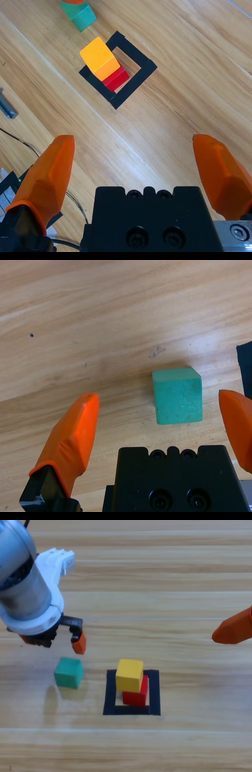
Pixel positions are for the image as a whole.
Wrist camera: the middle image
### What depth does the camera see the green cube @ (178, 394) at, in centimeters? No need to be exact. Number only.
17

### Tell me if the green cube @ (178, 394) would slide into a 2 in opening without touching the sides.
Yep.

